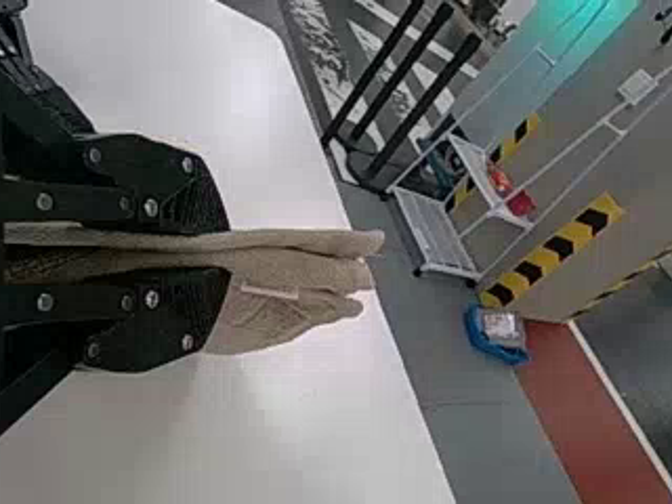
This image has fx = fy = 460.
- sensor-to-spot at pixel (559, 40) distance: 216 cm
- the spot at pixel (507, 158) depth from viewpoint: 234 cm
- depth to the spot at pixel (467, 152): 219 cm
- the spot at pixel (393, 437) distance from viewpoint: 41 cm
